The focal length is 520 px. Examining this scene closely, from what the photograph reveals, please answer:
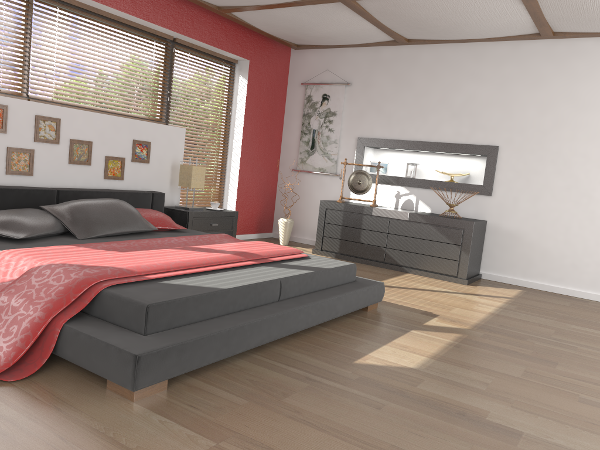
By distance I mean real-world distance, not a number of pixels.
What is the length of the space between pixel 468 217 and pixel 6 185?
4.26m

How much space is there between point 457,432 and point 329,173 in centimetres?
462

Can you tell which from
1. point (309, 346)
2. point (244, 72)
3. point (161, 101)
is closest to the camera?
point (309, 346)

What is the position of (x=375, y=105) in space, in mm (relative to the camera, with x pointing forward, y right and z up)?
(6010, 871, 1379)

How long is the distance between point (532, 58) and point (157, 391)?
4.77 metres

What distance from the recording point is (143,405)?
74.0 inches

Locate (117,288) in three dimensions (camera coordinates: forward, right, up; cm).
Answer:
(226, -79, -28)

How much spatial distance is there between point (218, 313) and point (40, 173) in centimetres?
239

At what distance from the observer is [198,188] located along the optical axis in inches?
230

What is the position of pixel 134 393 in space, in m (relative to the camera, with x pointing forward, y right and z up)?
(1.90, -0.60, -0.61)

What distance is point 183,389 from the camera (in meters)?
2.05

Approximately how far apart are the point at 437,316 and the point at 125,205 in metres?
2.40

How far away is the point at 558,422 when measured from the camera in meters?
2.12

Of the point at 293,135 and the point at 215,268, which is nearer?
the point at 215,268

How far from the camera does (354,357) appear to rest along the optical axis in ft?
8.62

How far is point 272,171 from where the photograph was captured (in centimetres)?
667

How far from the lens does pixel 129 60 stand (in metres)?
4.84

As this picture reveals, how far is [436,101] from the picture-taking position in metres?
5.62

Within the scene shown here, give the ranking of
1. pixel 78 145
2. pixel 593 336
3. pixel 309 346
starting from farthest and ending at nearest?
pixel 78 145 > pixel 593 336 > pixel 309 346

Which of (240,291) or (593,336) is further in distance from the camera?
(593,336)

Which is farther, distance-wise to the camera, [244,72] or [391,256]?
[244,72]

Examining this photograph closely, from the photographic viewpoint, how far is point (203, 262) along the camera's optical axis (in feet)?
9.31

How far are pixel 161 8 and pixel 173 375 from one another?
3915mm
